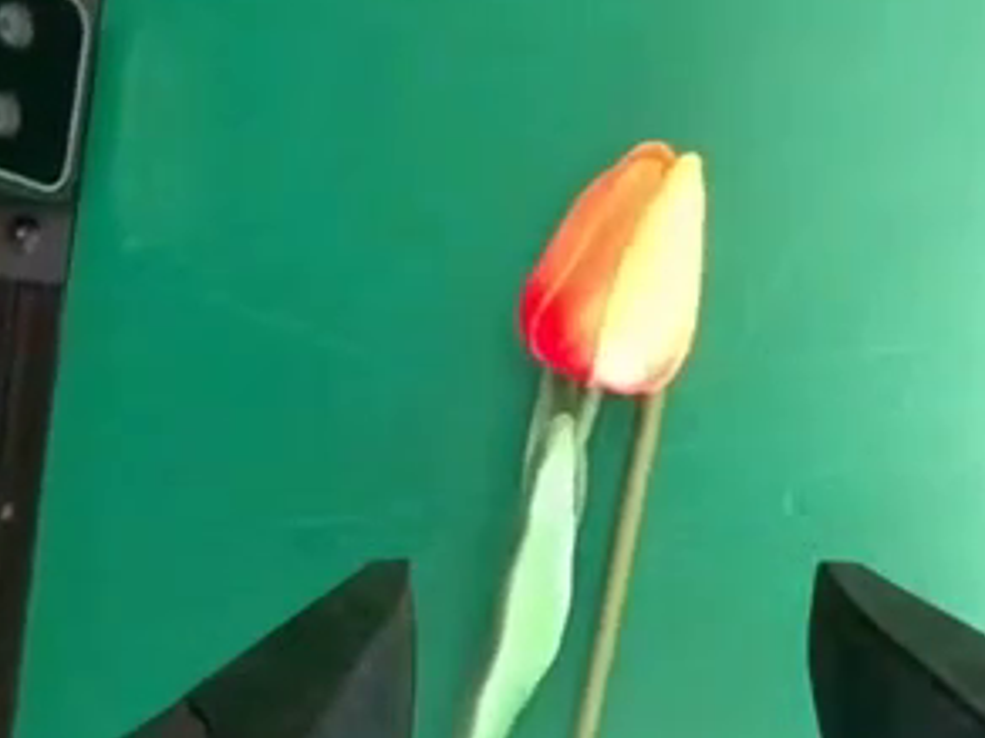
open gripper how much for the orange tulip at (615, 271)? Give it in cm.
About 3.0 cm.
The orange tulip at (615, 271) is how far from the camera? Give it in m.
0.196 m, roughly.
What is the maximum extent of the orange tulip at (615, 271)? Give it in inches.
I'd say 1.8 in.
